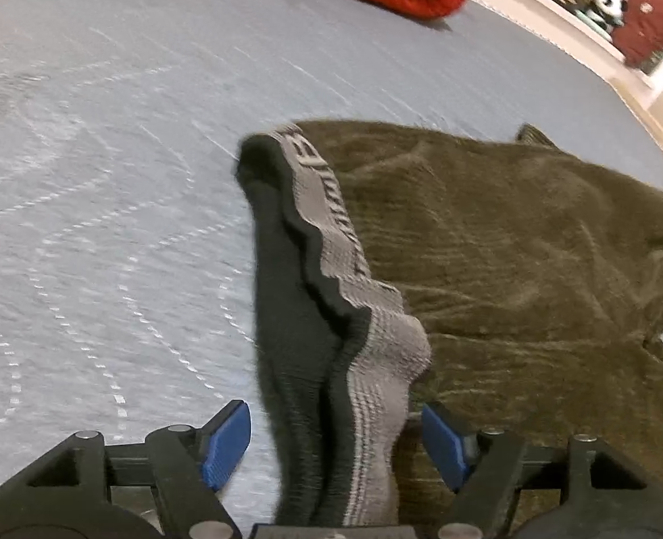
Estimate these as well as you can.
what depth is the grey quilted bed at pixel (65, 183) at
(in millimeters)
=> 226 millimeters
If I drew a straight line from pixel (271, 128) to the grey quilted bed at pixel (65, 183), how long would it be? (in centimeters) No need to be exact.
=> 16 centimeters
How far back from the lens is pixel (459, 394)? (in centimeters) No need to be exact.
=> 20 centimeters
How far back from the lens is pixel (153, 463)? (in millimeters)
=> 80 millimeters
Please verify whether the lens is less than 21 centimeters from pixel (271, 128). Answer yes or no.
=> no
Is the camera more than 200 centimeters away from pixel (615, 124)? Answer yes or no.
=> no
